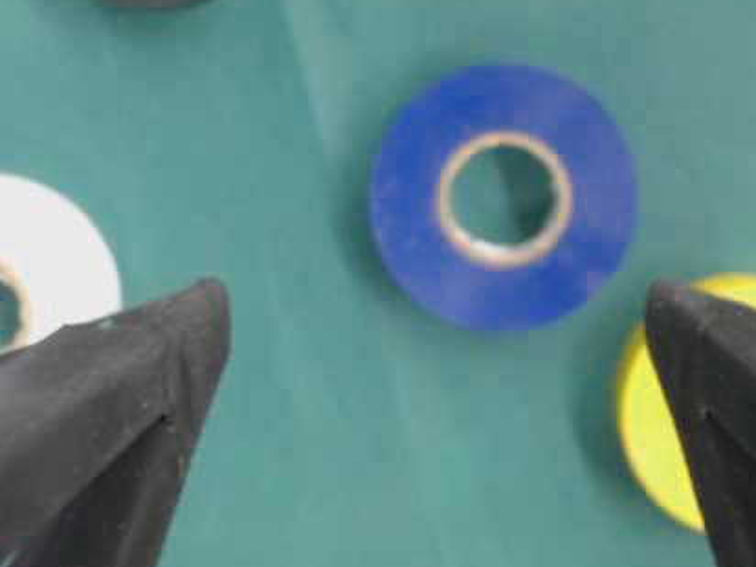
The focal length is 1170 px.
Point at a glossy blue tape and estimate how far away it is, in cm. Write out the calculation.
Location: (505, 195)
Opposite edges: (369, 198), (635, 198)
Size in the image = 635 - 369 = 266 px
Actual size ≈ 7.5 cm
Depth = focal length · actual size / size in the image = 1170 · 7.5 / 266 = 33.0 cm
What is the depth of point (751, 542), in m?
0.133
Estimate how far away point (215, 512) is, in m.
0.356
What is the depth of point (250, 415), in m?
0.352
